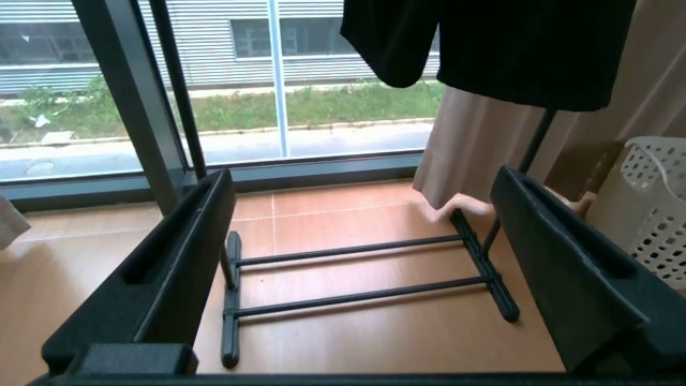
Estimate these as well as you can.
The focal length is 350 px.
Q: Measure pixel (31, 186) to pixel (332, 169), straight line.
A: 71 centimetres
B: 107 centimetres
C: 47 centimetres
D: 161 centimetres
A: B
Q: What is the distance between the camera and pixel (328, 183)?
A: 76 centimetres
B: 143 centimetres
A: B
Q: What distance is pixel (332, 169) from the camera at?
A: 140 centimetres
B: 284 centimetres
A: A
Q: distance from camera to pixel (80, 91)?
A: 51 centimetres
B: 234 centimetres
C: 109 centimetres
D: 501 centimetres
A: C
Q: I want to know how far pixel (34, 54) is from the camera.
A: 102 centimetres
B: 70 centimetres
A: A
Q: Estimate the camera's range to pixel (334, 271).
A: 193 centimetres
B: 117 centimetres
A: B
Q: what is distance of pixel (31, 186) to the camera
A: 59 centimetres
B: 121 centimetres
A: B
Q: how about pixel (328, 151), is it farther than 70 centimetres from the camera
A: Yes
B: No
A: A
